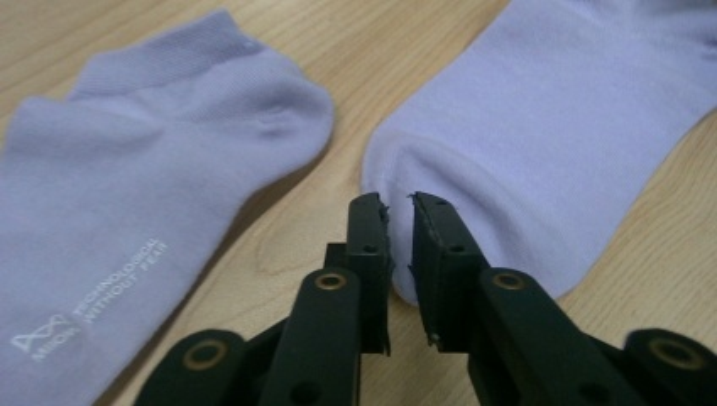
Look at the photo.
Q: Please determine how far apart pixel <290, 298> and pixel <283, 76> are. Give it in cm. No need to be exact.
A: They're about 8 centimeters apart.
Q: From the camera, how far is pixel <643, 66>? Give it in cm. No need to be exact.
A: Roughly 14 centimeters.
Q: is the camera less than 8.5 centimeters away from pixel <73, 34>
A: no
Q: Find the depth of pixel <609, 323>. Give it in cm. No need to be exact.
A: Depth: 11 centimeters.
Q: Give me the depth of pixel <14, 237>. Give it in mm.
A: It's roughly 116 millimeters from the lens.
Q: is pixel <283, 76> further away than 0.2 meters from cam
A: no
